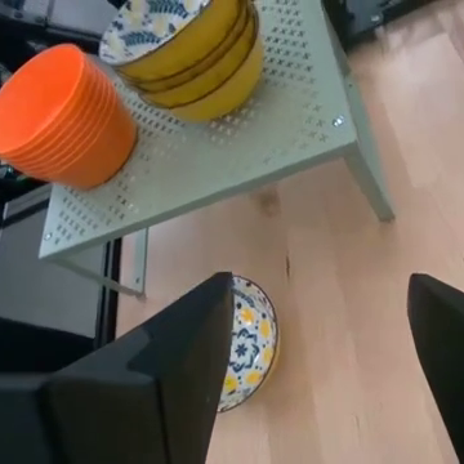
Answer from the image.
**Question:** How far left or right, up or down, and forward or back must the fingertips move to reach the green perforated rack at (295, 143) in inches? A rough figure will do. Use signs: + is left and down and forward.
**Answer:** (0, 0, 9)

